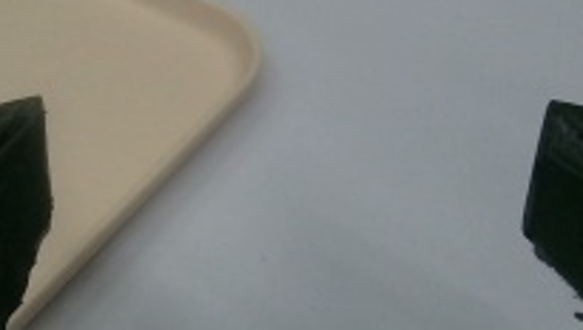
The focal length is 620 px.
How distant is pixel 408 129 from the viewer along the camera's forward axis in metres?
0.230

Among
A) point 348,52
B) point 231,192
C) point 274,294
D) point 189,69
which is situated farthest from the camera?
point 348,52

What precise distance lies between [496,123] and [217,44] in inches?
4.33

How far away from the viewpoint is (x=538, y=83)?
0.260 metres

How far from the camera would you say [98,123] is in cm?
20.6

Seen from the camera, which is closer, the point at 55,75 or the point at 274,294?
the point at 274,294

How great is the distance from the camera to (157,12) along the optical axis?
0.249m

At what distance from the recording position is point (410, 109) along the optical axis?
9.36 inches

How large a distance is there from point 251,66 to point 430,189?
7.4cm

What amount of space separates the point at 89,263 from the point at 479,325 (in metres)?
0.110

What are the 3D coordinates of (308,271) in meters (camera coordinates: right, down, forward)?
(0.004, 0.031, 0.184)

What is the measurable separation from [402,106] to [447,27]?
0.062 metres

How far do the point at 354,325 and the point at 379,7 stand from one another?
15.9 cm

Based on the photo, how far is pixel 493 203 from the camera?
8.39 inches

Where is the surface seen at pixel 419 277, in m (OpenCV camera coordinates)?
(0.037, 0.032, 0.189)

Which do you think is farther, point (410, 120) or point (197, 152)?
point (410, 120)

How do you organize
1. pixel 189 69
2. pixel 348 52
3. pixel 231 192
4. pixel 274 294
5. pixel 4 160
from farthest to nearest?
pixel 348 52, pixel 189 69, pixel 231 192, pixel 274 294, pixel 4 160

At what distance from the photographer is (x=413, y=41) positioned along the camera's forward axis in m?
0.268

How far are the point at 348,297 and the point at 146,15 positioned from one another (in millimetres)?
142

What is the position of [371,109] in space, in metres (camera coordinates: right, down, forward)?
(0.029, -0.021, 0.234)

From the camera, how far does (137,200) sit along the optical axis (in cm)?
18.0

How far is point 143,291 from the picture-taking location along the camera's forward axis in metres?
0.171

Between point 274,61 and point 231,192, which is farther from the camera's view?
point 274,61
